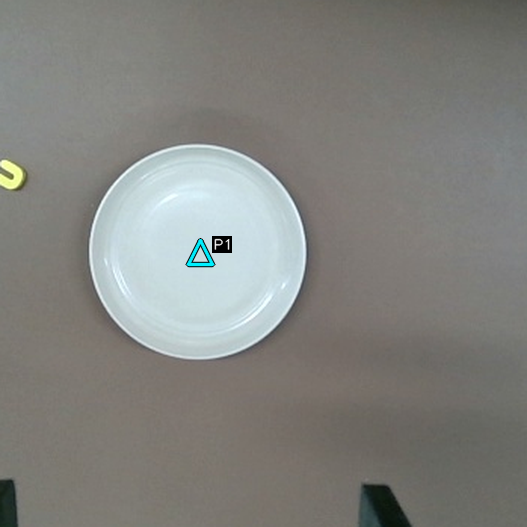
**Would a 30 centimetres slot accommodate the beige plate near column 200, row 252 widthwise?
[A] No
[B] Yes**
B

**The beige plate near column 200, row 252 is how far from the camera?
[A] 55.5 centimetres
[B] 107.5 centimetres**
A

